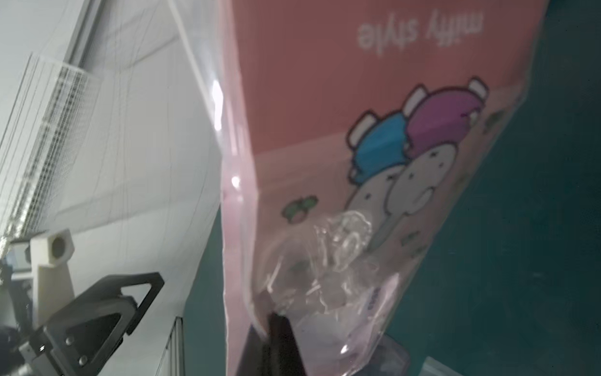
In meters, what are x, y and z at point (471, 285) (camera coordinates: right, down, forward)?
(0.089, 0.047, 0.191)

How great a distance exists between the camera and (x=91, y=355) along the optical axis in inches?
11.28

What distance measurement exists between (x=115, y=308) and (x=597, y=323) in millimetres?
326

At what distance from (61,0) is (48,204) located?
39.7 cm

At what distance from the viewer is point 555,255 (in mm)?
164

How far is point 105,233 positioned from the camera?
697 millimetres

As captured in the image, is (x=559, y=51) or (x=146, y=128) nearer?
(x=559, y=51)

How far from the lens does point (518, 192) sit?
184 mm

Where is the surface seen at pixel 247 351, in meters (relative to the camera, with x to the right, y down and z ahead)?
(-0.013, 0.036, 0.081)

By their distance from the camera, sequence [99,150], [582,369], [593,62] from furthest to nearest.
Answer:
[99,150]
[593,62]
[582,369]

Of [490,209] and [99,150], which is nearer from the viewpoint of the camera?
[490,209]

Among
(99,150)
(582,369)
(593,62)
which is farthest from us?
(99,150)

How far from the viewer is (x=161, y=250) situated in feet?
2.441

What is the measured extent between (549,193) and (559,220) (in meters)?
0.013

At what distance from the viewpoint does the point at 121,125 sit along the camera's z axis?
65.8 cm

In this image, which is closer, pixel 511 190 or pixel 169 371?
pixel 511 190

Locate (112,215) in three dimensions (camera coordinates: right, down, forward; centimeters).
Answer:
(-42.7, 5.8, 69.4)

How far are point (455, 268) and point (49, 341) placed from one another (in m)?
0.339

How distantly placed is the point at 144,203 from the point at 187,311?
0.801ft

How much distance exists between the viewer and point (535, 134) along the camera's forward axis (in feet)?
0.606

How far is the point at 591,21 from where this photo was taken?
176 millimetres

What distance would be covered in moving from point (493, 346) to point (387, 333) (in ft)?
0.219

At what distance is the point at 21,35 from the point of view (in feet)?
1.827
